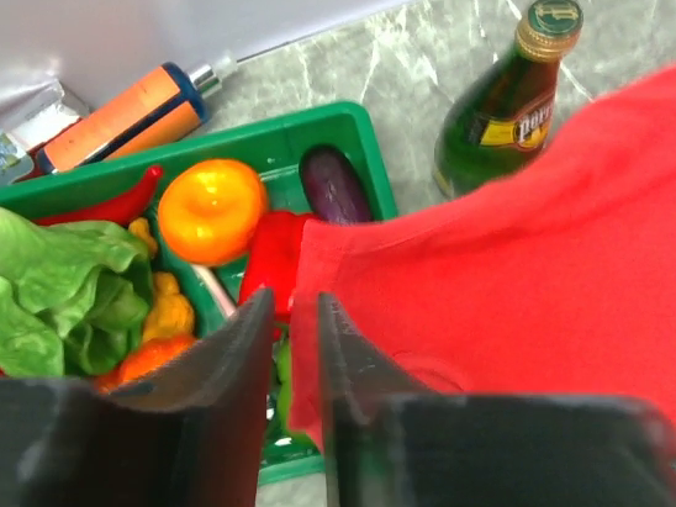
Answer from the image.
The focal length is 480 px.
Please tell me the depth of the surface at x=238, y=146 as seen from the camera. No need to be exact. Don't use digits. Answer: fourteen inches
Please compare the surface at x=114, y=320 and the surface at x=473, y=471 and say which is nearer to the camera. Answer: the surface at x=473, y=471
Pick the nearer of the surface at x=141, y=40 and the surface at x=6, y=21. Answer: the surface at x=6, y=21
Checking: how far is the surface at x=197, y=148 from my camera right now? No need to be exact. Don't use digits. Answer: fourteen inches
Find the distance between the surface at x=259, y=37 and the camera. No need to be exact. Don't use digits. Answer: seventeen inches
